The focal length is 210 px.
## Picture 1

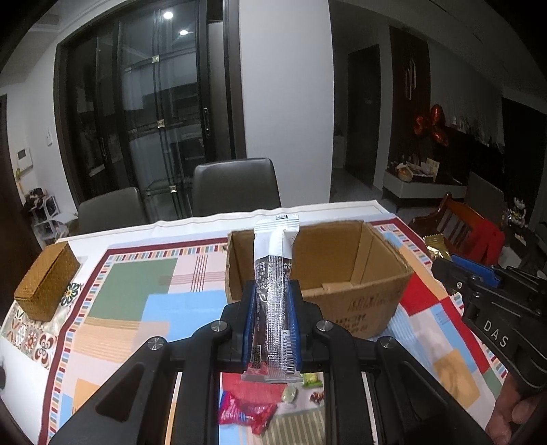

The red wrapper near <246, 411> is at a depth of 194 mm.
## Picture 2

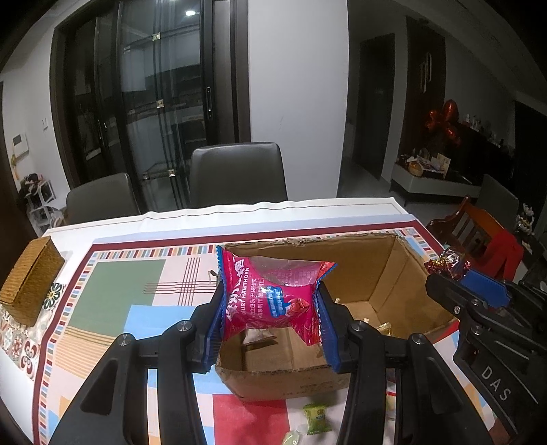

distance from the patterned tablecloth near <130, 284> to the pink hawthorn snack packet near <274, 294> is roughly 409 mm
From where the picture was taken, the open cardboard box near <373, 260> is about 270 mm away.
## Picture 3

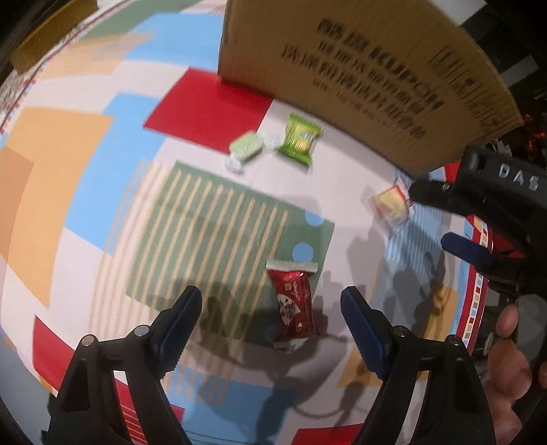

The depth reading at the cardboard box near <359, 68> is 103 mm.
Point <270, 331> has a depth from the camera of 142 mm.
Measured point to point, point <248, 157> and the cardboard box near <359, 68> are 108 mm apart.
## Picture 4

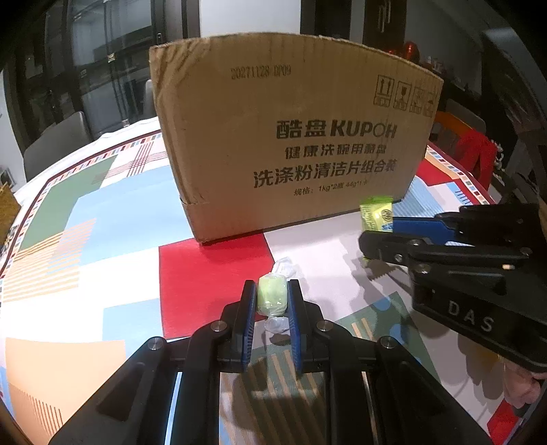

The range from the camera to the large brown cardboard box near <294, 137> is 122 mm.
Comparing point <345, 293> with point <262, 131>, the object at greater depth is point <345, 293>.
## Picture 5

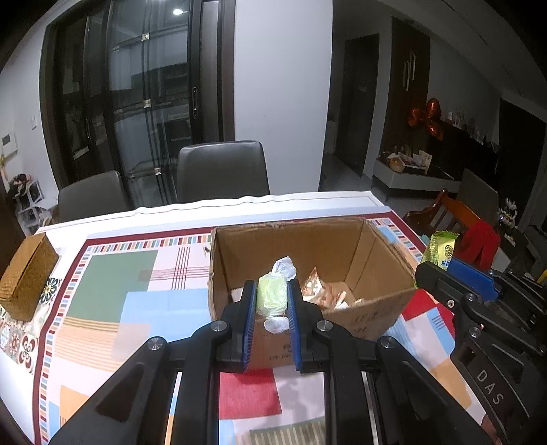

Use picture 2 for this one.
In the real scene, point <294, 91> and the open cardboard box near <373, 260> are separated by 1122 mm, point to point.
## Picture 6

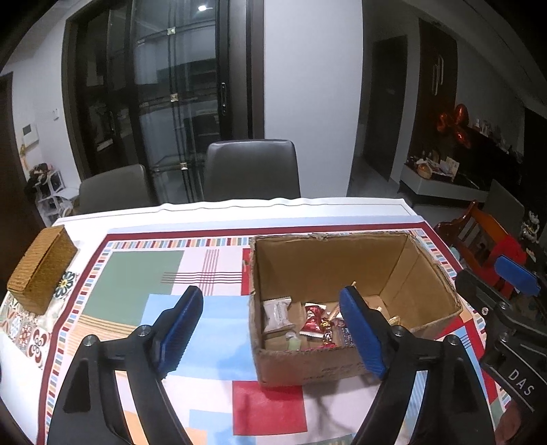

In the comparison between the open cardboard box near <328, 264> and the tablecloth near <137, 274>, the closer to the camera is the open cardboard box.
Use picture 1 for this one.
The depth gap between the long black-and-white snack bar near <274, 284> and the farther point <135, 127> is 1036 mm.
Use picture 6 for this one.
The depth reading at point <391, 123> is 2241 mm.
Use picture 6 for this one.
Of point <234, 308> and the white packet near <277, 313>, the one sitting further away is point <234, 308>.
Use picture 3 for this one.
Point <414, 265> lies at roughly 180 mm from the camera.
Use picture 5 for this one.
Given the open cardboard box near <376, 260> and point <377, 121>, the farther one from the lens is point <377, 121>.
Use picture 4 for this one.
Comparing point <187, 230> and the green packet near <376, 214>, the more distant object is point <187, 230>.
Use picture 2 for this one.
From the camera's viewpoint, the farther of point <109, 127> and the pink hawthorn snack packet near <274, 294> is point <109, 127>.
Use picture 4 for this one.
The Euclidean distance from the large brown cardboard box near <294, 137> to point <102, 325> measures 206 mm.
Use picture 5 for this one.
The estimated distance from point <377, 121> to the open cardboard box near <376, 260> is 2584 mm.
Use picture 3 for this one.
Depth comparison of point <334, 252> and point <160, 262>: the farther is point <334, 252>.
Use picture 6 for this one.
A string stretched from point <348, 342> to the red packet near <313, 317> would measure 68 mm.
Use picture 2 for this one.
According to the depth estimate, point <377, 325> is 286 mm from the camera.
